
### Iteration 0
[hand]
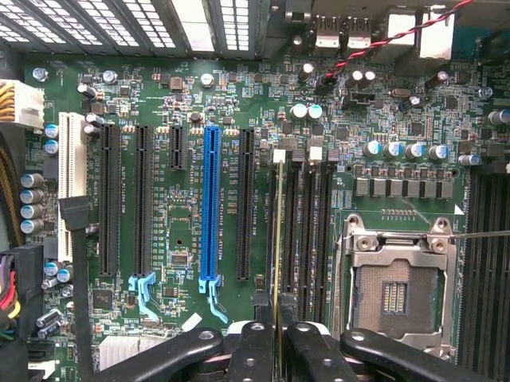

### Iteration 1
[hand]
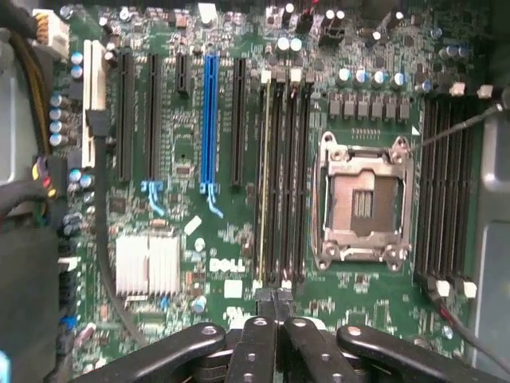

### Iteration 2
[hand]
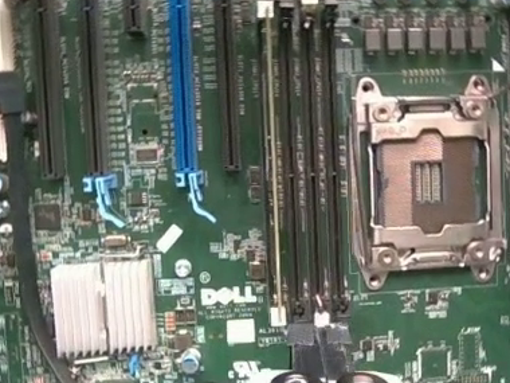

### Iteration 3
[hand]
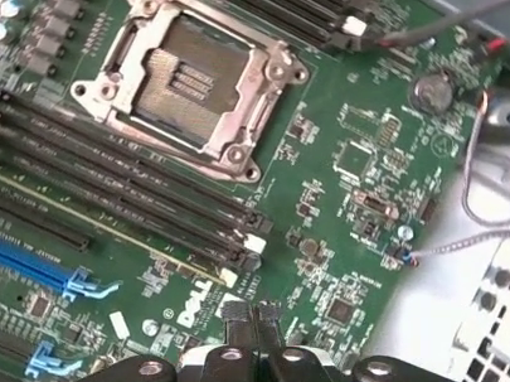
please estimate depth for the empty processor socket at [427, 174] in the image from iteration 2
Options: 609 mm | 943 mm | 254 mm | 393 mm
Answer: 254 mm
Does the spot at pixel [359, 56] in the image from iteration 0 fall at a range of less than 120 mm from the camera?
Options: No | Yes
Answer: No
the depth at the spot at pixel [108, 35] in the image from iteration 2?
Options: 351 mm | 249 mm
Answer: 249 mm
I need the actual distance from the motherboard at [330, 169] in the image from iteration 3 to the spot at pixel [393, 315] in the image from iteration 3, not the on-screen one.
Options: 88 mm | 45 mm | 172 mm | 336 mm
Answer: 88 mm
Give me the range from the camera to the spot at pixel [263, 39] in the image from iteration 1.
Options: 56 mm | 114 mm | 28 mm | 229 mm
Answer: 229 mm
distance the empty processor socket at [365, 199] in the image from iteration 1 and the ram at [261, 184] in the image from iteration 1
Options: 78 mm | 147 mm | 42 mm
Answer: 78 mm
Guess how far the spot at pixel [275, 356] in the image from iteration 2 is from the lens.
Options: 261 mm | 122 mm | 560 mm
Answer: 261 mm
